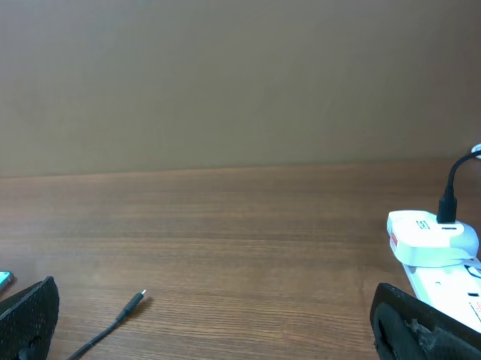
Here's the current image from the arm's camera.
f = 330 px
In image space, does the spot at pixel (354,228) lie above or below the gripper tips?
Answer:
above
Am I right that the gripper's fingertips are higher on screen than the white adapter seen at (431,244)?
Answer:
no
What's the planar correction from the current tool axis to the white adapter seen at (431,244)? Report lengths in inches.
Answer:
7.7 inches right and 4.2 inches down
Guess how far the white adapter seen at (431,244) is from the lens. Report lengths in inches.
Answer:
11.6 inches
